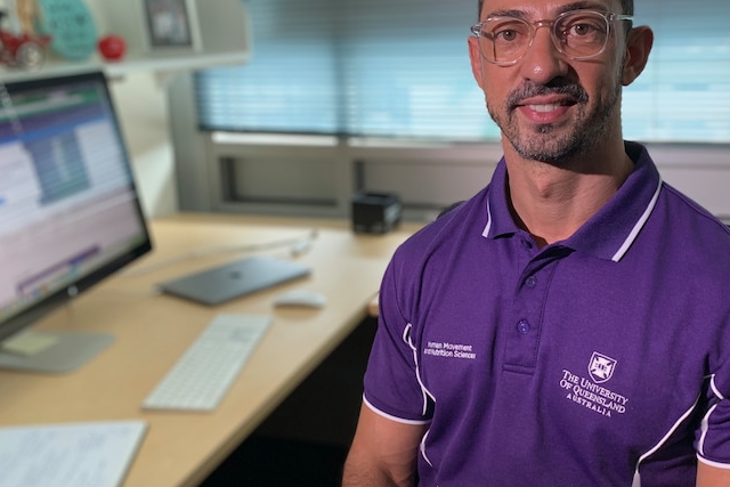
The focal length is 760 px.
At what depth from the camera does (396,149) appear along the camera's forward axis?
245 cm

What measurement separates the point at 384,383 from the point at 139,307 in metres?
0.84

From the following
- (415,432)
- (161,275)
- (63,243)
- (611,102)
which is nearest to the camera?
(611,102)

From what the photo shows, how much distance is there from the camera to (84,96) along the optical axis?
1.60 metres

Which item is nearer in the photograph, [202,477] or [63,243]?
[202,477]

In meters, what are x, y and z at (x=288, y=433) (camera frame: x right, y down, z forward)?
(-0.26, 0.64, 2.61)

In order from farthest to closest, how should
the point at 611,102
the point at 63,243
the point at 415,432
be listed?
the point at 63,243, the point at 415,432, the point at 611,102

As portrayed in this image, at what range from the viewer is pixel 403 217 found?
2513mm

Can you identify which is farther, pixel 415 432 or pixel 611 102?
pixel 415 432

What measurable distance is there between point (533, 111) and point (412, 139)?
1601mm

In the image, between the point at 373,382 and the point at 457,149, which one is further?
the point at 457,149

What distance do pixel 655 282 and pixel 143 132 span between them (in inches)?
77.9

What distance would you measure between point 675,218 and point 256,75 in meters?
1.84

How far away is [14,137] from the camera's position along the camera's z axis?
1409 mm

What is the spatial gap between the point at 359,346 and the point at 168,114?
107cm

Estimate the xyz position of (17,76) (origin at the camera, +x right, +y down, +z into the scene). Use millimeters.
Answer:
(-679, -325, 1470)

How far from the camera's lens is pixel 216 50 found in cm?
240

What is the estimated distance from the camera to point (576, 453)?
3.05 feet

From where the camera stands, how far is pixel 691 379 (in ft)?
2.78

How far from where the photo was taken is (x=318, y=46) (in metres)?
2.43

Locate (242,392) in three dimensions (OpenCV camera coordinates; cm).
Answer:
(-21, 25, 131)

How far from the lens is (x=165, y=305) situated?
68.6 inches

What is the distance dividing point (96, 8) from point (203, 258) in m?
0.83
